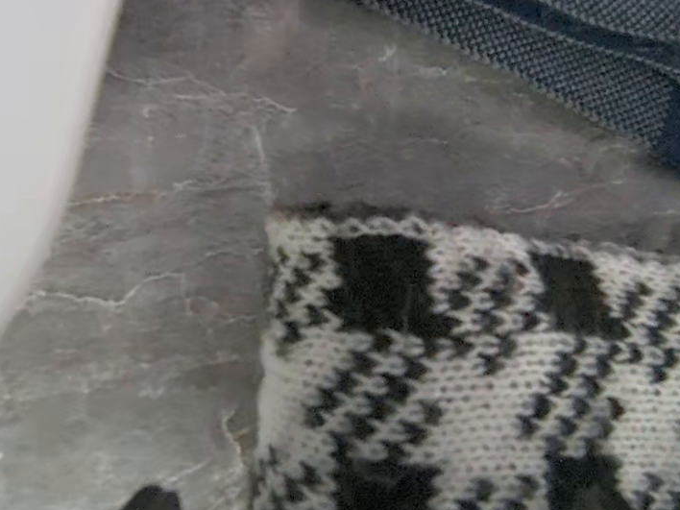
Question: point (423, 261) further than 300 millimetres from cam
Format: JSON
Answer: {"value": false}

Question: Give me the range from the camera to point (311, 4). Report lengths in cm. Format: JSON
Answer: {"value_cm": 16.9}

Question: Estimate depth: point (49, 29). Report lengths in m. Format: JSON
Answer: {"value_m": 0.068}

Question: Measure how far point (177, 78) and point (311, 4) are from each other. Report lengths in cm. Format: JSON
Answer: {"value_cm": 4.1}

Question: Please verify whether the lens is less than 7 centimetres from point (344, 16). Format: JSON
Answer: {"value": false}

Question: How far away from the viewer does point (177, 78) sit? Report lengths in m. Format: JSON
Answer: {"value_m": 0.162}

